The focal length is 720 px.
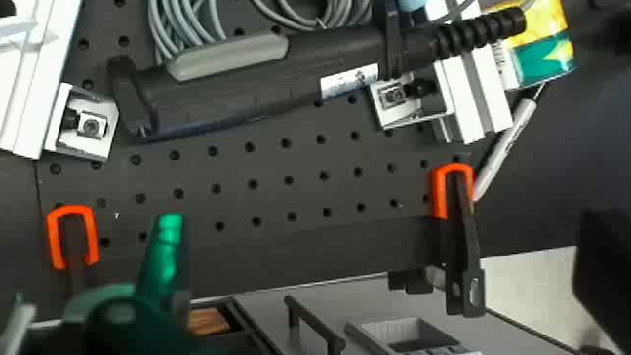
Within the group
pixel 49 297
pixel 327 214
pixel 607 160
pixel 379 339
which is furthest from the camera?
pixel 379 339

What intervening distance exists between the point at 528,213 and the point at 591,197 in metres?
0.069

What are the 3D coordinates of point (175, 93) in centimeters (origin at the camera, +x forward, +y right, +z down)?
(49.8, -9.9, -6.0)

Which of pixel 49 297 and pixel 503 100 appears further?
pixel 503 100

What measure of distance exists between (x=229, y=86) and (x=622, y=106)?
397 mm

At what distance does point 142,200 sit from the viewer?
53.5cm

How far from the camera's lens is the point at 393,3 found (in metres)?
0.568

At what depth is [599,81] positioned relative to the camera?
0.684 meters

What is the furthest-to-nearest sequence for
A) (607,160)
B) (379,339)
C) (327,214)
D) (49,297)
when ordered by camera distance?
(379,339)
(607,160)
(327,214)
(49,297)

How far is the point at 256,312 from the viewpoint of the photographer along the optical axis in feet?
3.327

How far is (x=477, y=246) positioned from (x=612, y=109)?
0.668 ft

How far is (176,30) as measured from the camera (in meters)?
0.532

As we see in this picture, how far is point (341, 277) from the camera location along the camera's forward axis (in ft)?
1.957

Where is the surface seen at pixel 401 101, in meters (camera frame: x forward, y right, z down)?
(0.599, 0.071, -0.063)

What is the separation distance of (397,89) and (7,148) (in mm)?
308

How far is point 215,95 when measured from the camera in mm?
504

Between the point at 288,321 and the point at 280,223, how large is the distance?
1.421ft

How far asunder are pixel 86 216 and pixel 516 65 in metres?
0.376

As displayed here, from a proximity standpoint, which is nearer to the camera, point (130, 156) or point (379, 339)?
point (130, 156)

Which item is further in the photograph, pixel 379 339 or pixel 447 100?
pixel 379 339

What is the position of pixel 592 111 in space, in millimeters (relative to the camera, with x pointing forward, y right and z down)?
(683, 256, -62)

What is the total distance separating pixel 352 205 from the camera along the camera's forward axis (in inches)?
23.43

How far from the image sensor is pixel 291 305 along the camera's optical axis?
1006 mm
